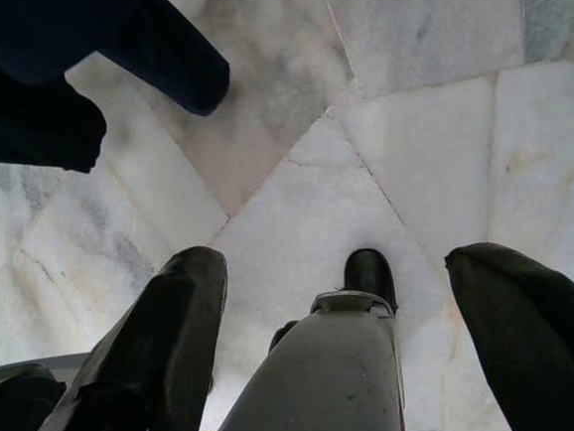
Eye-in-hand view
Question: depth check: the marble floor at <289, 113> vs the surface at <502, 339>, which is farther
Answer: the marble floor at <289, 113>

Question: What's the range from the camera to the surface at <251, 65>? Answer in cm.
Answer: 64.5 centimeters

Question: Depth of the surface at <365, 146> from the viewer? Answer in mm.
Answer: 611 millimeters

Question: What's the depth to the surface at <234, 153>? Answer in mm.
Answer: 653 millimeters

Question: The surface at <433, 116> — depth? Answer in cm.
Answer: 59.2 centimeters

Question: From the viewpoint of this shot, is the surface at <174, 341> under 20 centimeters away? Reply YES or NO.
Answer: YES

